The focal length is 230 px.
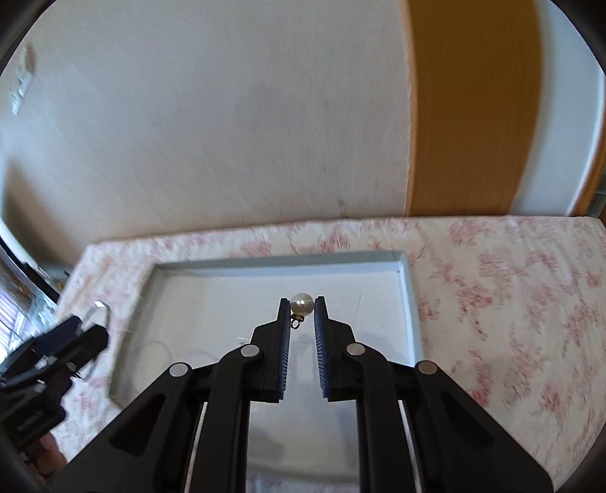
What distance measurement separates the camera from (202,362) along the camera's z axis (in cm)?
19.0

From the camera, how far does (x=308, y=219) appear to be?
31.3 centimetres

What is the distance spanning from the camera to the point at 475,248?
0.203 m

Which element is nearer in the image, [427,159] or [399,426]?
[399,426]

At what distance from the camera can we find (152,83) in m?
0.169

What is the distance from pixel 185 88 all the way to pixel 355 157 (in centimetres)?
20.1

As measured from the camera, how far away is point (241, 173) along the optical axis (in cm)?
26.8

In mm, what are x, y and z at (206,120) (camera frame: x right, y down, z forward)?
(-104, -137, 212)

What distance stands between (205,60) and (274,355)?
0.247m

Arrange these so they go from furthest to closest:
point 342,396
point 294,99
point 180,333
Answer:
1. point 180,333
2. point 294,99
3. point 342,396

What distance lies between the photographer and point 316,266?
0.223 metres

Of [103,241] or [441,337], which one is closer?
[441,337]

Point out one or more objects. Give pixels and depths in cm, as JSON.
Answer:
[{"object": "tray", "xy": [265, 261], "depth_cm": 23.1}, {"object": "pearl drop", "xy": [301, 303], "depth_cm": 12.5}]

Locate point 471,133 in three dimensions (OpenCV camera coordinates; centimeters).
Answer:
(17.2, -11.5, 17.0)

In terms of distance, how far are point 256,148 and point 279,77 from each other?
0.280 ft

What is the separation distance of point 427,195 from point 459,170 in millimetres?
51

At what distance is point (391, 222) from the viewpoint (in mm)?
254

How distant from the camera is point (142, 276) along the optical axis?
28.9 cm
